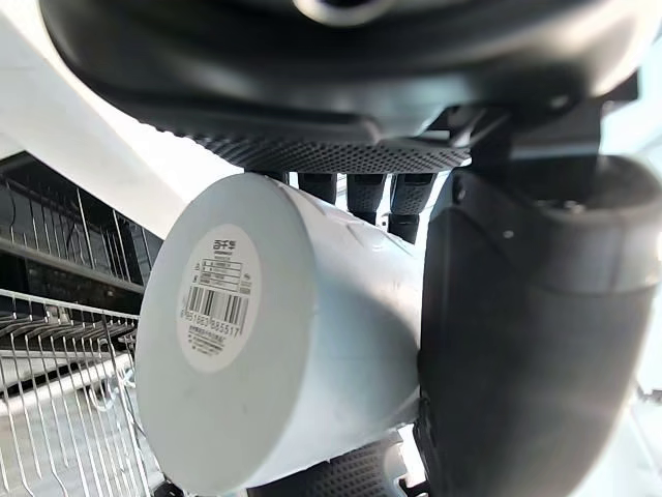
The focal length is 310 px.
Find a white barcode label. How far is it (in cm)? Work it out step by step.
Pixel: (221, 284)
Edge pixels: (208, 372), (229, 224)
Size in the image = sqrt((229 - 208)^2 + (372 - 224)^2) = 149 px
True size ≈ 3.2 cm
Depth = focal length * true size / size in the image = 310 * 3.2 / 149 = 6.7 cm
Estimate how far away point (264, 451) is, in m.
0.052
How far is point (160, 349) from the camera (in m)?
0.077
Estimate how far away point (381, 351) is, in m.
0.063
